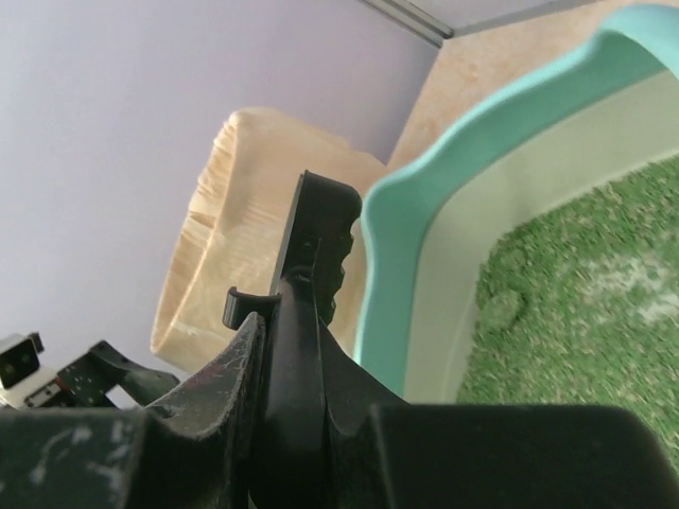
Please determine how far apart point <564, 63> and point <413, 211> are.
(A) 91mm (B) 192mm
(B) 192mm
Depth comparison between point <32, 371> and point <564, 63>: which is farther?
(A) point <564, 63> (B) point <32, 371>
(B) point <32, 371>
Tell me the distance from the viewpoint to point <413, 211>.
(A) 453mm (B) 271mm
(A) 453mm
Which object has the greater depth, point <254, 224> or point <636, 443>?
(A) point <636, 443> (B) point <254, 224>
(B) point <254, 224>
Which sits further from the lens, point <31, 300> or point <553, 273>?
(A) point <31, 300> (B) point <553, 273>
(A) point <31, 300>
How far is point <553, 273> from point <254, 224>?
(A) 276mm (B) 824mm (C) 159mm (D) 477mm
(A) 276mm
